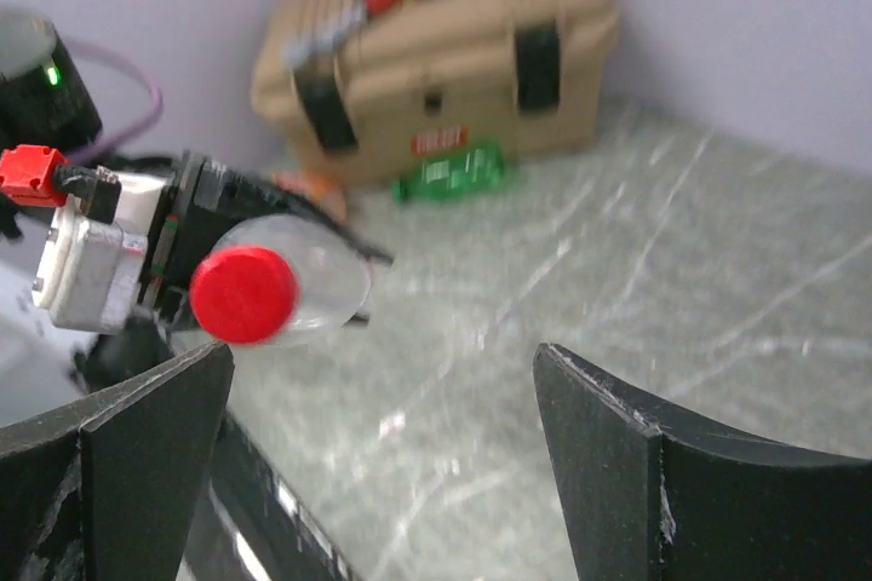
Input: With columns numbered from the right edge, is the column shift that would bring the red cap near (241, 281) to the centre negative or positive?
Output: negative
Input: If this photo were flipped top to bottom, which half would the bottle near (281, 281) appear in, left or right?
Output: left
